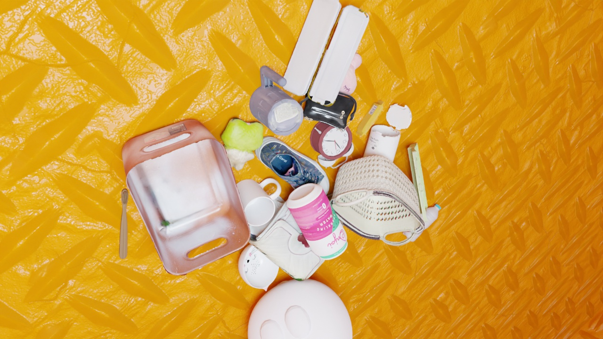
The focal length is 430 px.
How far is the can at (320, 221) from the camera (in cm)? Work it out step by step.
Endpoints: (297, 187), (335, 257)
Real size ≈ 18.0 cm
Size in pixels = sqrt((335 - 297)^2 + (257 - 187)^2) = 80 px
Distance from the camera = focal length * real size / size in pixels = 430 * 18.0 / 80 = 96.8 cm
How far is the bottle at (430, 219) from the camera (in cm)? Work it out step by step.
Endpoints: (439, 205), (408, 238)
Real size ≈ 13.6 cm
Size in pixels = sqrt((439 - 408)^2 + (238 - 205)^2) = 45 px
Distance from the camera = focal length * real size / size in pixels = 430 * 13.6 / 45 = 130.0 cm
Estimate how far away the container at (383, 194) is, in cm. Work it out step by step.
Endpoints: (331, 201), (419, 202)
Real size ≈ 21.6 cm
Size in pixels = sqrt((419 - 331)^2 + (202 - 201)^2) = 88 px
Distance from the camera = focal length * real size / size in pixels = 430 * 21.6 / 88 = 105.5 cm
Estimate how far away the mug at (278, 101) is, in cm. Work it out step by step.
Endpoints: (254, 90), (299, 126)
Real size ≈ 11.9 cm
Size in pixels = sqrt((299 - 254)^2 + (126 - 90)^2) = 58 px
Distance from the camera = focal length * real size / size in pixels = 430 * 11.9 / 58 = 88.2 cm
